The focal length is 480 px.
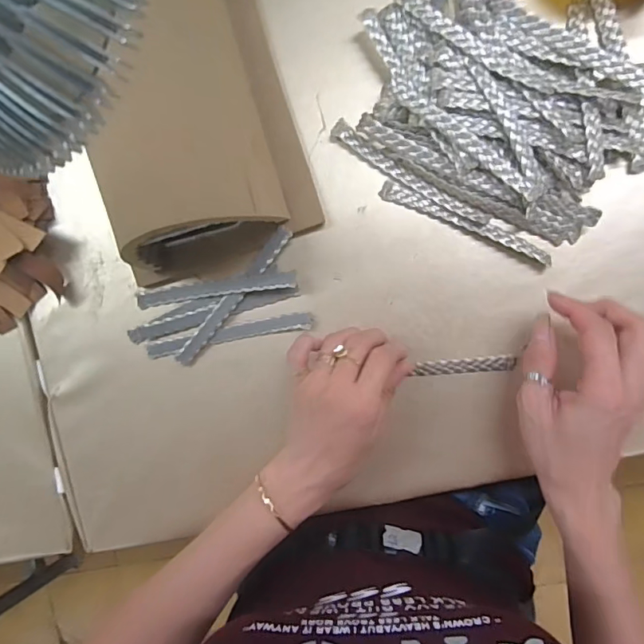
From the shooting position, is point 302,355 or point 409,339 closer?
point 302,355

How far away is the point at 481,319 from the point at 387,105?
17.4 cm

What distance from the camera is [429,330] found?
0.372 m

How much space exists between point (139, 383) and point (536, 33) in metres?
0.403

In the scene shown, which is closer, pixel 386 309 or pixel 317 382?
pixel 317 382

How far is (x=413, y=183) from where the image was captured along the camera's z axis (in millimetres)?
363

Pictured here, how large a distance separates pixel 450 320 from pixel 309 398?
0.424ft

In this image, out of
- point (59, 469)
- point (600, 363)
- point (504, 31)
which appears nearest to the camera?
point (600, 363)

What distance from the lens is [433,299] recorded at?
1.217 ft

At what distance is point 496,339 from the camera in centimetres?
36.5

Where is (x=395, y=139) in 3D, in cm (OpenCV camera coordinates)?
(5.4, -13.4, 35.0)

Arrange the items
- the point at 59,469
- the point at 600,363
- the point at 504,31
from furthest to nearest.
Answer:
1. the point at 59,469
2. the point at 504,31
3. the point at 600,363

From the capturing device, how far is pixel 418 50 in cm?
34.6

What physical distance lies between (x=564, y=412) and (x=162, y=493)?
0.325 m

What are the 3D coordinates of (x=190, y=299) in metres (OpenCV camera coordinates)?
(-0.106, -0.018, 0.383)

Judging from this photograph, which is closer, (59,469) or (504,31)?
(504,31)

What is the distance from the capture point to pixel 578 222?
0.350m

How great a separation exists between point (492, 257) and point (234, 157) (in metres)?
0.204

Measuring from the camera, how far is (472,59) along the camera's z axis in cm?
33.5

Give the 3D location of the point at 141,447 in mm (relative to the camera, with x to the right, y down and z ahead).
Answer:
(-154, 107, 407)

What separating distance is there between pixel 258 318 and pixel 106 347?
0.434 ft

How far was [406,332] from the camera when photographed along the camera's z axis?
0.375 meters

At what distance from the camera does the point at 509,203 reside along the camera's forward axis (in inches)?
13.81
